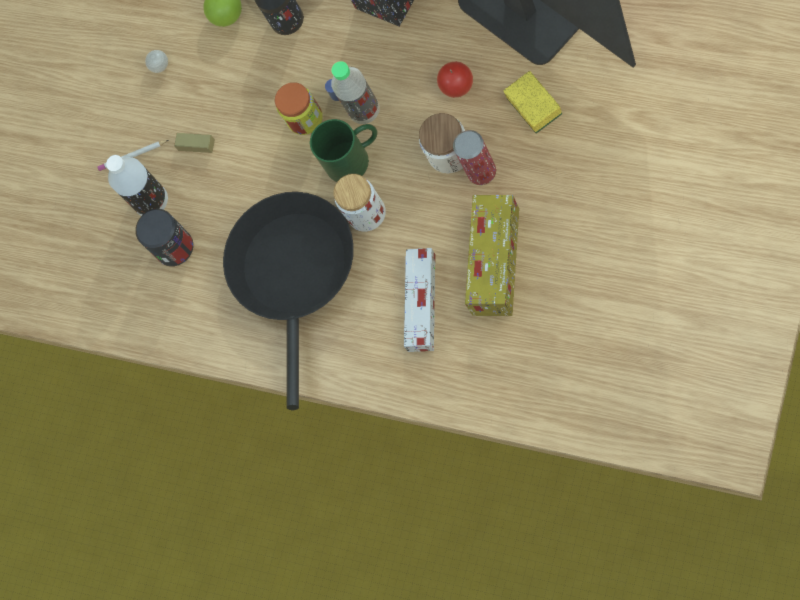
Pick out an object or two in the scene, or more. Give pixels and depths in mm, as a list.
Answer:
- bottle (354,93): 3390 mm
- ball (156,61): 3597 mm

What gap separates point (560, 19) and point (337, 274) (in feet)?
2.001

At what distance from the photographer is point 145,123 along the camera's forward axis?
3.608 meters

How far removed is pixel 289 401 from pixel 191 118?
0.622 metres

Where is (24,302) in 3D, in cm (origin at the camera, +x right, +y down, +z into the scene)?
(-69.0, 0.5, 355.0)

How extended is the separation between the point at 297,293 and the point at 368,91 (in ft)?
1.246

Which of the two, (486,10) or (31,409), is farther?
(31,409)

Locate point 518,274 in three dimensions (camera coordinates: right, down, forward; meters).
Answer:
(0.205, -0.044, 3.352)

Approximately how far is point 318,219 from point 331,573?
3.105 feet

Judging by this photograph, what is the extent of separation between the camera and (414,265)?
3.363 m

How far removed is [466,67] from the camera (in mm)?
3444

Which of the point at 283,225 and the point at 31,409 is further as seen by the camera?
the point at 31,409

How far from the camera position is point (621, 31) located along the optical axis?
3212 millimetres

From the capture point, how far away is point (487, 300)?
3.276m

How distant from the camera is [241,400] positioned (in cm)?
424.2

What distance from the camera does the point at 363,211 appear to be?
335.1 centimetres

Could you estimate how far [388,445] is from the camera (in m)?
4.136

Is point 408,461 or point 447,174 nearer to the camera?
point 447,174
